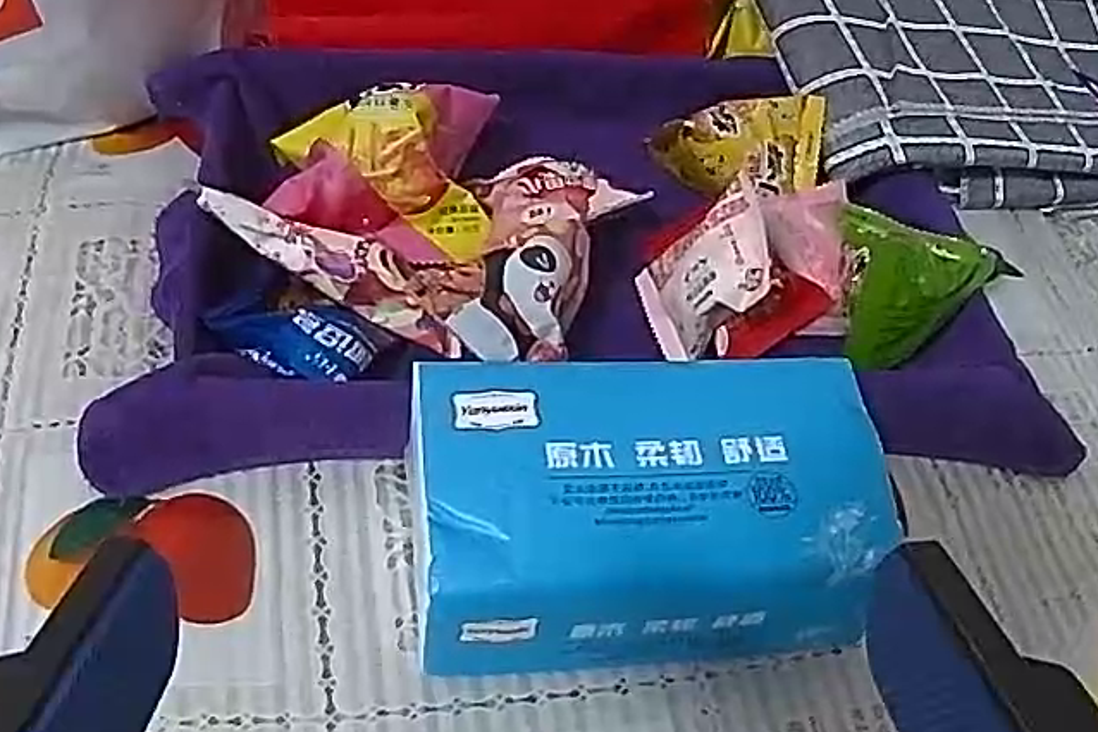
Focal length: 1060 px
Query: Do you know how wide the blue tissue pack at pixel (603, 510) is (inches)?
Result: About 3.9 in.
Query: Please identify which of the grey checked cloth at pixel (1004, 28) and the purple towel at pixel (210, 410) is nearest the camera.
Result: The purple towel.
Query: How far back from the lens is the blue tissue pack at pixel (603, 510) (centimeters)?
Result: About 31.0 cm.
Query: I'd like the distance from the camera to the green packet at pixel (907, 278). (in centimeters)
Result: About 39.6 cm.
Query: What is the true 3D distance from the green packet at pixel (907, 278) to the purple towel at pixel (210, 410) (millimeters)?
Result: About 265 mm.
